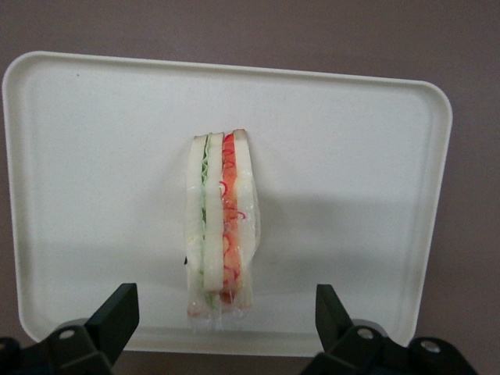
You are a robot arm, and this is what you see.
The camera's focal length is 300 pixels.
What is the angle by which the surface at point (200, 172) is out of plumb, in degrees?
approximately 39 deg
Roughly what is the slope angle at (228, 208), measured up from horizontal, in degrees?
approximately 31 deg
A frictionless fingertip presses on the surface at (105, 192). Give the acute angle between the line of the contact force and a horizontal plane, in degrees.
approximately 90 deg
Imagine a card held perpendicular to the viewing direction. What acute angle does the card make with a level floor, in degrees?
approximately 9 deg
